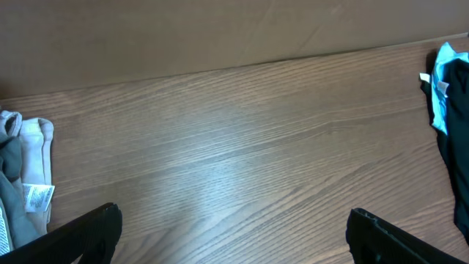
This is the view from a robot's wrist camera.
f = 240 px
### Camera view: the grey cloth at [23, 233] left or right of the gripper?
Left

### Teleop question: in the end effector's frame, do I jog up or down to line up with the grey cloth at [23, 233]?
Down

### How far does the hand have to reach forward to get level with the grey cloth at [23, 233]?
Approximately 4.3in

